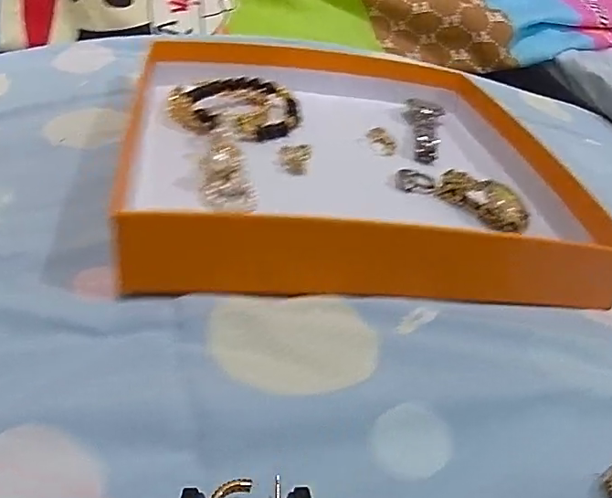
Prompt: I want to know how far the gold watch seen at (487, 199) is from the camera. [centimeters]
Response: 25.8

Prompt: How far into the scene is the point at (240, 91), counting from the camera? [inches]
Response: 12.6

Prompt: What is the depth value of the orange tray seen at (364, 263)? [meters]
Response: 0.190

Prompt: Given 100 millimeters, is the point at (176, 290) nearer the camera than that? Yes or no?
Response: no

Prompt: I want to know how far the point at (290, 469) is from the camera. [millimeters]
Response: 140

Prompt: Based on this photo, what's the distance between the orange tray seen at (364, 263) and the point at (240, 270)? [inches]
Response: 1.6

